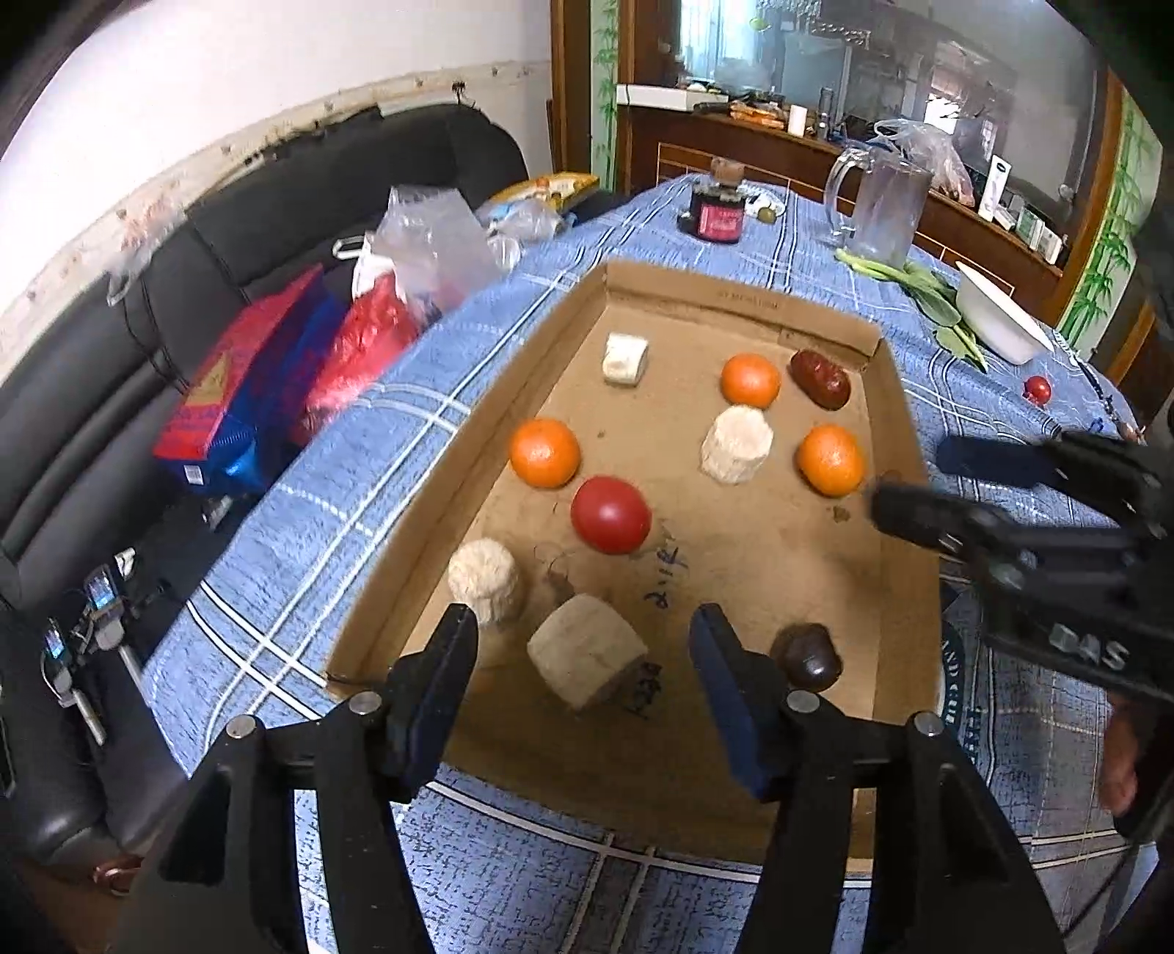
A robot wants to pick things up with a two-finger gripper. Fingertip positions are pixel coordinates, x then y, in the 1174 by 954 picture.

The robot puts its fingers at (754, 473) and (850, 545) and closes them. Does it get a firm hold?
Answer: No

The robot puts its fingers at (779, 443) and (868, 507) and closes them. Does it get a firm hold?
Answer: Yes

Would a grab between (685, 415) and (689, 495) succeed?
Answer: No

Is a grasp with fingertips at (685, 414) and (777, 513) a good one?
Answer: Yes

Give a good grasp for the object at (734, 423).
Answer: [[684, 437], [781, 477]]

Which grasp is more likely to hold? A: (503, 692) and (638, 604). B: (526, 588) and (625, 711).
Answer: A

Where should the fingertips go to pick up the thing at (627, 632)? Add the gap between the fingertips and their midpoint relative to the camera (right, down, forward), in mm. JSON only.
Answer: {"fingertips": [[522, 707], [640, 617]], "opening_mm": 54, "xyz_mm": [-1, 60, 153]}

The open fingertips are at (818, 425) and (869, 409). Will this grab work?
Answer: No

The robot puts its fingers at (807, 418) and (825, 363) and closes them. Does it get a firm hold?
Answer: Yes

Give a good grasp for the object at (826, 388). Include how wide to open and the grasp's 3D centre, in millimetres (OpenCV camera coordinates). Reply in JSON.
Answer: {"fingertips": [[781, 387], [856, 393]], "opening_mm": 58, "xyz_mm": [145, -64, 246]}

